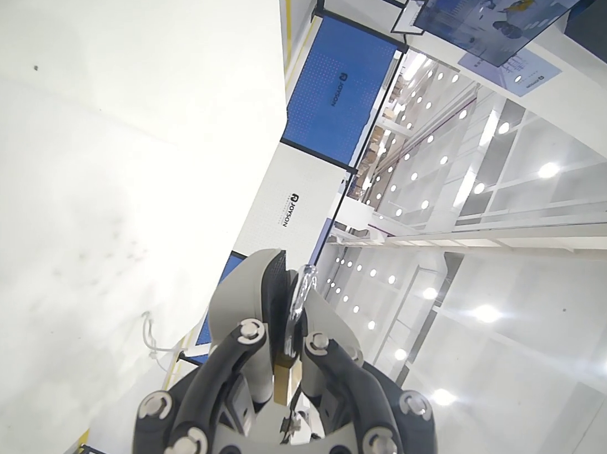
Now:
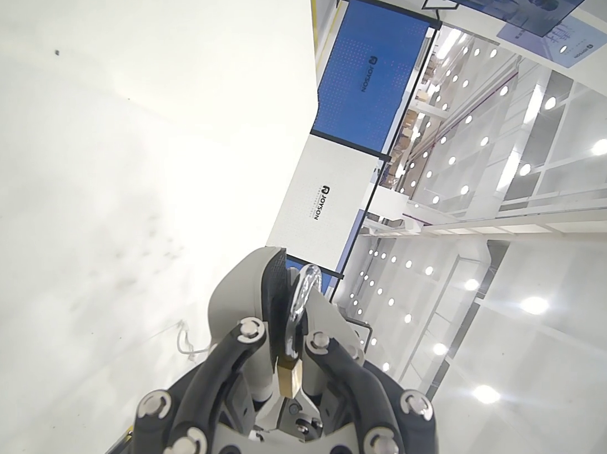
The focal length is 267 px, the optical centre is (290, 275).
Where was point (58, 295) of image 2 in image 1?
[20, 293]
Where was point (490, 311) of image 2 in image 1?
[446, 319]
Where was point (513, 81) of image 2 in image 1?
[472, 105]
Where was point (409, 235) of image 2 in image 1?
[374, 245]
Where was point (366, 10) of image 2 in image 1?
[339, 28]
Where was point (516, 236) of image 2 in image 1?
[469, 250]
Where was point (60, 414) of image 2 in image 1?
[16, 414]
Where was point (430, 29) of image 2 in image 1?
[398, 51]
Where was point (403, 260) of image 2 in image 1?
[368, 269]
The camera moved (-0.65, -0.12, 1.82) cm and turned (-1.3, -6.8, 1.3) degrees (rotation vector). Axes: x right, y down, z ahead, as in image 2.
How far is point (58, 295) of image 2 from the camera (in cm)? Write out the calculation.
In image 1: (20, 293)
Lens distortion: too large to triangulate
Estimated depth: about 14.9 cm
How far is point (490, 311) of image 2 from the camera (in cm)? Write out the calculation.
In image 1: (446, 319)
Lens distortion: small
With the camera's turn undone = (446, 319) rotated by (1.3, 6.8, -1.3) degrees = (492, 312)
Parallax in x = 492 - 490 = 2 px, too small to triangulate
Estimated depth: about 631.9 cm
